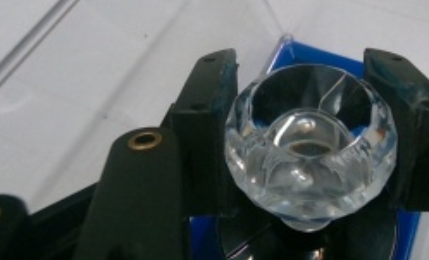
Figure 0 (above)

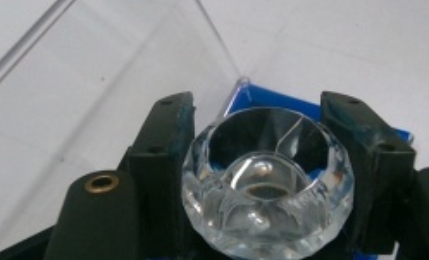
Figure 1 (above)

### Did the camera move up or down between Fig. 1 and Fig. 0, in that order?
down

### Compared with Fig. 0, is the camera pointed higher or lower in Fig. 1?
higher

